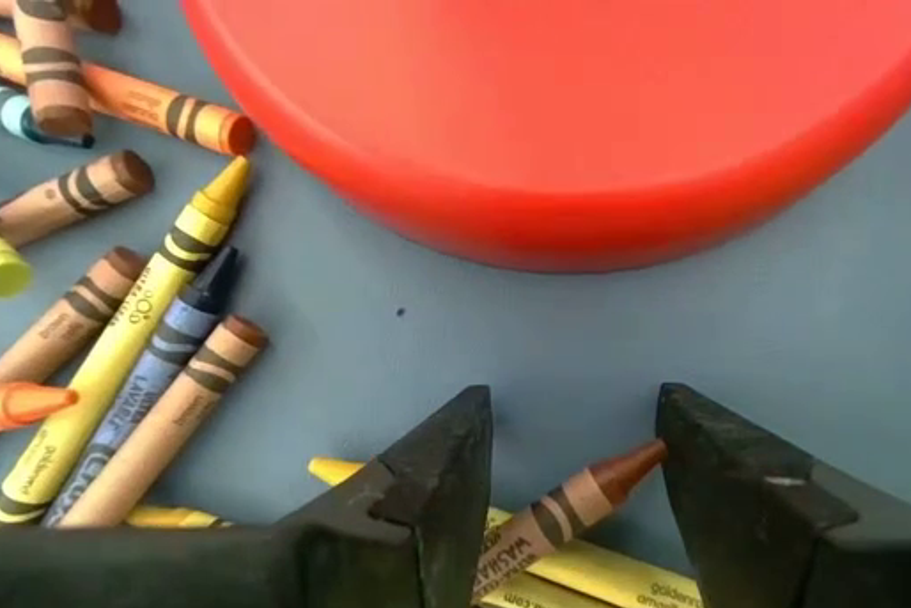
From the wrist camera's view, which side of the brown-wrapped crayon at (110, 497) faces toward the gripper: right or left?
Right.
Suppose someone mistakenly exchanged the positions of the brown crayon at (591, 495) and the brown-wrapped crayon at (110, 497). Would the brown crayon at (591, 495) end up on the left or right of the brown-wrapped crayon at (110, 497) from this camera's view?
Left.
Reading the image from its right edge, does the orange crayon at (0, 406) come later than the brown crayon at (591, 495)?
Yes.
